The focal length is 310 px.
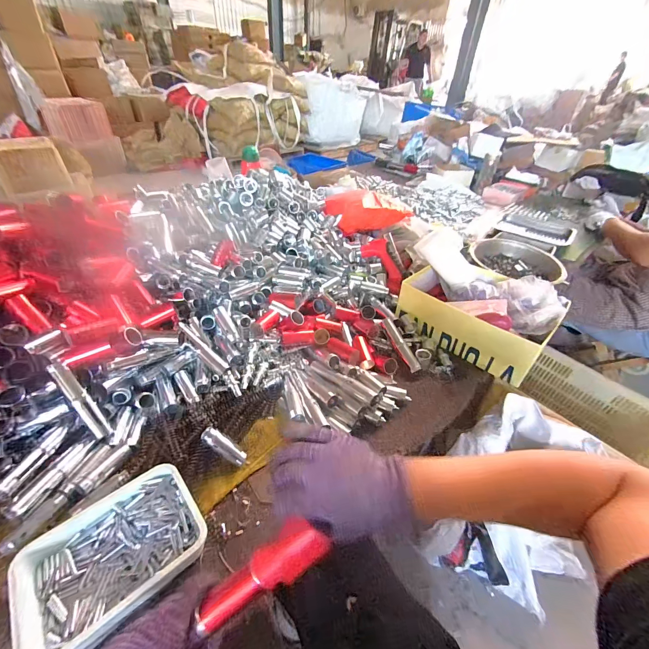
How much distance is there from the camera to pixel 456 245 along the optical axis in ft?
2.49

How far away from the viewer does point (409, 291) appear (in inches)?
26.66

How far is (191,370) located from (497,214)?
3.960ft

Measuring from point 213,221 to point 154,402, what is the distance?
416mm

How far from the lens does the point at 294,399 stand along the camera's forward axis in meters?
0.51

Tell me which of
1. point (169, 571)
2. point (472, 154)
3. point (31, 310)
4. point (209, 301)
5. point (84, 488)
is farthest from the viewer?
point (472, 154)

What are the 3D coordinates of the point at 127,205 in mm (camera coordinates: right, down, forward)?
(-399, -241, 636)

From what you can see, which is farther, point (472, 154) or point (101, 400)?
point (472, 154)

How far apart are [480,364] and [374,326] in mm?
224

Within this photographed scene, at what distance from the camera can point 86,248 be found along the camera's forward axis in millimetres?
559

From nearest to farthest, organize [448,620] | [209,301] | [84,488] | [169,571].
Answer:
[169,571]
[84,488]
[209,301]
[448,620]

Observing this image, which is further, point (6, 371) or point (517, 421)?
point (517, 421)

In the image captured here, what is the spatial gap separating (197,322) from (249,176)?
0.44m

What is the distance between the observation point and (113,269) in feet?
1.85

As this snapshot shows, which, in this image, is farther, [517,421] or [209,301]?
[517,421]

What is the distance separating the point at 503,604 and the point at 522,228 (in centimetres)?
112.0

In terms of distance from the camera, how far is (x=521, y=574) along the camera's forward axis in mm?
751

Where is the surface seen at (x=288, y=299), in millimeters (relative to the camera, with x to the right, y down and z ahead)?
(-72, -50, 634)

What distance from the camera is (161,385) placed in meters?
0.52

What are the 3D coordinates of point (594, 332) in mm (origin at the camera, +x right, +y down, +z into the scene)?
(942, 27, 1094)

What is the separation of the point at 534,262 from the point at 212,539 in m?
0.90

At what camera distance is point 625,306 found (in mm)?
1015

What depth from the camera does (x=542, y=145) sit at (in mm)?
1430
